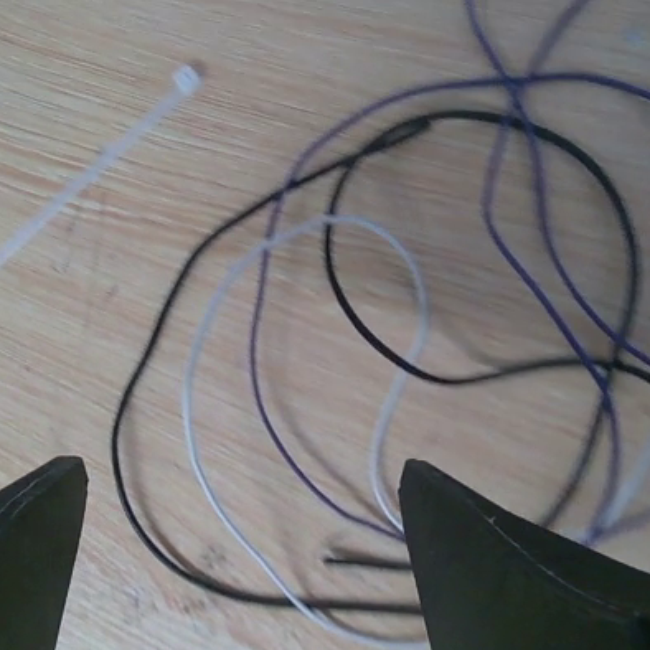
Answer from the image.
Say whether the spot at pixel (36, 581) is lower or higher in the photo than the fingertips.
lower
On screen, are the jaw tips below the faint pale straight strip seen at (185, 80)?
yes
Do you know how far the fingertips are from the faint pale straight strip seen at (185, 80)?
approx. 147 mm
